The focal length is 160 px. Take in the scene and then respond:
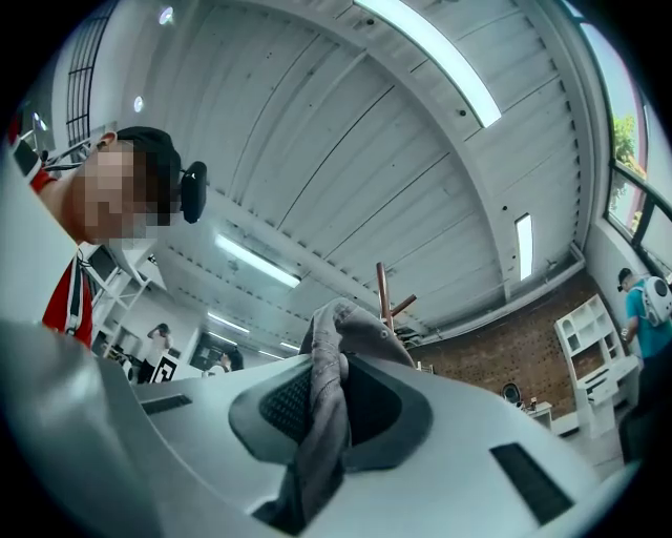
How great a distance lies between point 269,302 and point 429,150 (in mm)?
3532

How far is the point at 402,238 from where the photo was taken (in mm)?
1710

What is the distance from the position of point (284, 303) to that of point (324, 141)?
2.847 meters

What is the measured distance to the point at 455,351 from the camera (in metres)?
2.580

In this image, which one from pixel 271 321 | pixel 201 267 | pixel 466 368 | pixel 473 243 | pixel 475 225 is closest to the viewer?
pixel 475 225

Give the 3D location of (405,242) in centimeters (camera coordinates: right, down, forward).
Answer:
(80.1, -32.6, 174.8)

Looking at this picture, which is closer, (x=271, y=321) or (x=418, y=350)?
(x=418, y=350)

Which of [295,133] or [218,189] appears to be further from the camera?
[218,189]

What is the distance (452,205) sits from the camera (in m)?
1.331

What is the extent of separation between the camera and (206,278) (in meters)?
2.841

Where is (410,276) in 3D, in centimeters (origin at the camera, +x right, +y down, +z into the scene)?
(104.5, 9.6, 215.1)

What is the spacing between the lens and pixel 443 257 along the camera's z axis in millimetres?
1822

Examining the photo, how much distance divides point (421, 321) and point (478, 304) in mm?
1207

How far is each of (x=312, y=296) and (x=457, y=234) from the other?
2.396m

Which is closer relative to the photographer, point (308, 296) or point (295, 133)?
point (295, 133)

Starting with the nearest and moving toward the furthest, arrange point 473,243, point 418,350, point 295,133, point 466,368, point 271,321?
point 295,133, point 473,243, point 466,368, point 418,350, point 271,321

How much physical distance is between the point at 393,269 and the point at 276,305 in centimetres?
248.2

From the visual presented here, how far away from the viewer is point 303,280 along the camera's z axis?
2474 millimetres

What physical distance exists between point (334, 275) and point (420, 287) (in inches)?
53.16

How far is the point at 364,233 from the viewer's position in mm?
1739

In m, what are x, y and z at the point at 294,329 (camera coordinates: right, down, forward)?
(-1.146, 1.601, 4.063)

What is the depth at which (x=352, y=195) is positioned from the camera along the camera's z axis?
1444 millimetres

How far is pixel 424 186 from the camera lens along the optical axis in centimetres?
126.4
